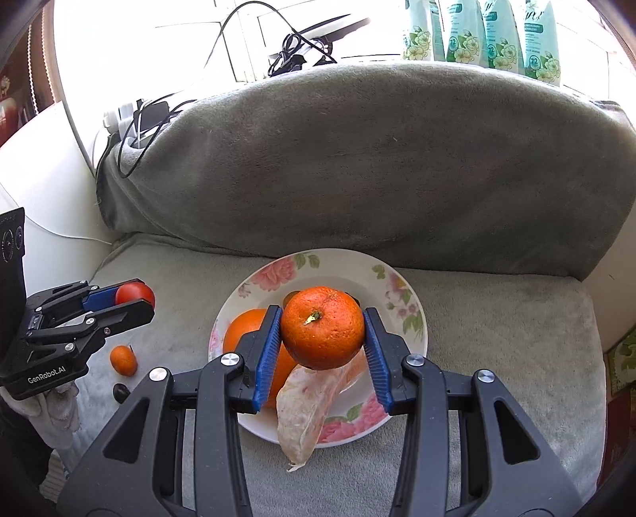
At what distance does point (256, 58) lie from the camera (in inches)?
29.08

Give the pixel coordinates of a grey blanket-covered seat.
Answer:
(497,337)

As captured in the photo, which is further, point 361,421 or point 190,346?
point 190,346

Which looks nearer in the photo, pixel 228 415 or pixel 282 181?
pixel 228 415

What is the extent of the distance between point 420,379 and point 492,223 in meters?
0.171

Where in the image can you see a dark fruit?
(120, 391)

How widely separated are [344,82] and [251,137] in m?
0.086

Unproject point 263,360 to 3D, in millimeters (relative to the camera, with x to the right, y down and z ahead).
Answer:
(-20, 39, 80)

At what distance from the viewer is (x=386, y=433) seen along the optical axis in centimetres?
13.5

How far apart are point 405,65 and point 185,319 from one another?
0.323 meters

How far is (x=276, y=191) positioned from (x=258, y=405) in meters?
0.187

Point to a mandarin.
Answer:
(322, 327)

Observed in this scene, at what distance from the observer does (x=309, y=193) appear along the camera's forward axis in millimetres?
214

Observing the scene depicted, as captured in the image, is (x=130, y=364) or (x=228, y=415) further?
(x=130, y=364)

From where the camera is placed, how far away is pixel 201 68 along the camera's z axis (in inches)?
23.63

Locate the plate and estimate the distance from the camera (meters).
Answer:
[402, 286], 0.193 meters

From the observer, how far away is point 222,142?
0.186 meters

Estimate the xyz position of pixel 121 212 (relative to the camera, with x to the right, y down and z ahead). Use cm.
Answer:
(-38.5, -7.5, 35.9)

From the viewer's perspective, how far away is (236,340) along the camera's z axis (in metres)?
0.150

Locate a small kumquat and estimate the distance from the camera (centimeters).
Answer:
[124,359], 18.9 centimeters

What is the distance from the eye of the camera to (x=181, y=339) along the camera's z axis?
0.229 meters

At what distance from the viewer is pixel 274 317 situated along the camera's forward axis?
4.22 inches
